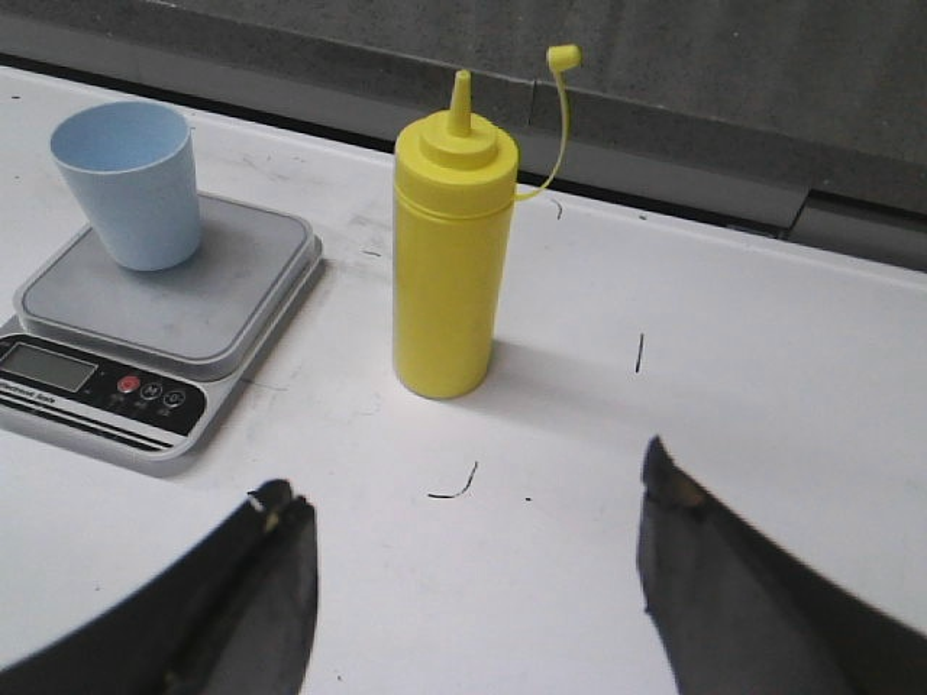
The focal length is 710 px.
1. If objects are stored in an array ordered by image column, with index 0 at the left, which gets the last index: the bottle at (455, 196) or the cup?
The bottle.
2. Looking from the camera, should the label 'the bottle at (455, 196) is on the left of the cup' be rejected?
Yes.
